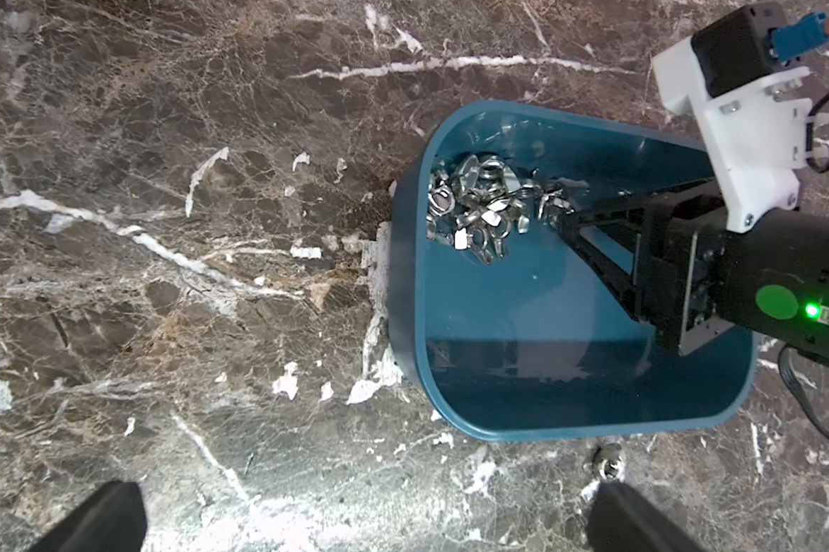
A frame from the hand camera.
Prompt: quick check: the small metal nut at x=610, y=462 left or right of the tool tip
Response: right

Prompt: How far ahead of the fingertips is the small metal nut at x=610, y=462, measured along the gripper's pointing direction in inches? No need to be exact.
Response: around 7 inches

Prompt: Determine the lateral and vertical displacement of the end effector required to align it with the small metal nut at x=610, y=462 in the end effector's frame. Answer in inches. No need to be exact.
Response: 7 inches right, then 8 inches down

